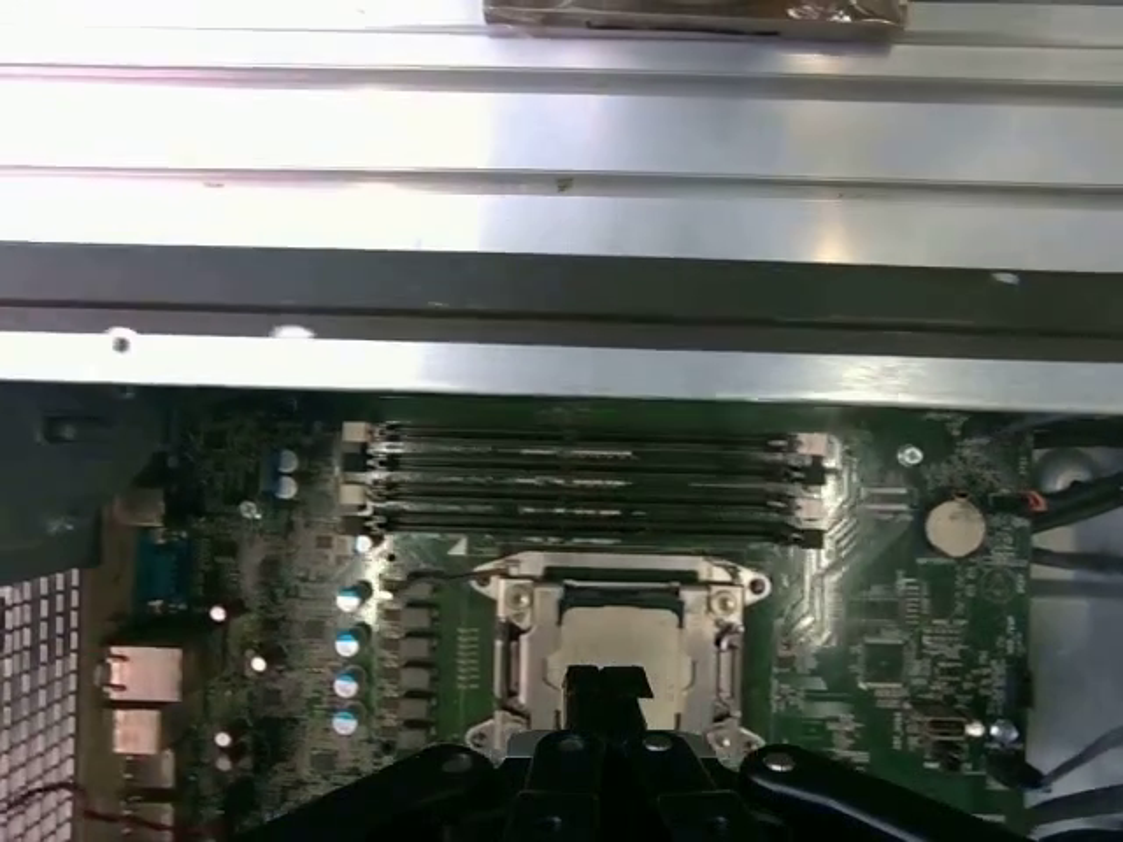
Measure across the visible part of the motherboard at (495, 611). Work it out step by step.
True span ≈ 30.8 cm
Endpoints: (132, 611), (1027, 611)
Apparent span = 1027 − 132 = 895 px
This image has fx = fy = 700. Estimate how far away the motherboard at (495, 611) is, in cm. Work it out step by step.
Distance = focal length × true span ÷ apparent span = 700 × 30.8 ÷ 895 = 24.1 cm
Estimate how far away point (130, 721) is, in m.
0.215
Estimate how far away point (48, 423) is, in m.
0.156
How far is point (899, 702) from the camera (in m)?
0.242
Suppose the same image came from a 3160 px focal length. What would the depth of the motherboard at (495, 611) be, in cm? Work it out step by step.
Distance = focal length × true span ÷ apparent span = 3160 × 30.8 ÷ 895 = 108.7 cm
